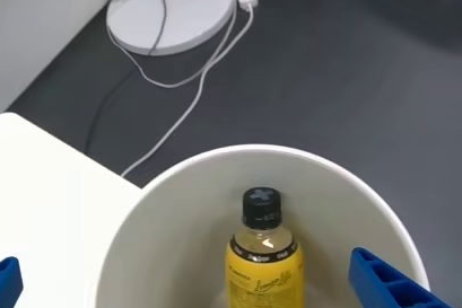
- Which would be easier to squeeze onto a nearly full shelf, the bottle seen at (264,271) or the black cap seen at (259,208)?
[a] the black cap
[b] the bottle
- [a]
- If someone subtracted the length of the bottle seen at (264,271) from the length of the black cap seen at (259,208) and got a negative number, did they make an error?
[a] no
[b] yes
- [a]
